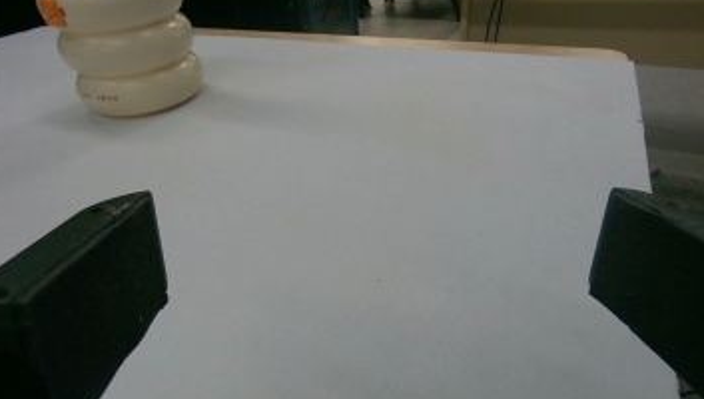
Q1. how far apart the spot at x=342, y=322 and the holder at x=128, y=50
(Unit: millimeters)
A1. 275 millimetres.

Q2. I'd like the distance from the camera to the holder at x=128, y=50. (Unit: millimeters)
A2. 321 millimetres.

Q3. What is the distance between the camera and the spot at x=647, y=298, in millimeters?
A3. 80 millimetres.

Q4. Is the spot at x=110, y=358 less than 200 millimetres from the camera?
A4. Yes.

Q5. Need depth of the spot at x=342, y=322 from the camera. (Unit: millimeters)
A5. 166 millimetres.

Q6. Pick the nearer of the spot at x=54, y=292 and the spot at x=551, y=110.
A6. The spot at x=54, y=292.

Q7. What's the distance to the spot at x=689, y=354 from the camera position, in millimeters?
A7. 72 millimetres.

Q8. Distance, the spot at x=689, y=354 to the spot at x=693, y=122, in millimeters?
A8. 2031 millimetres.

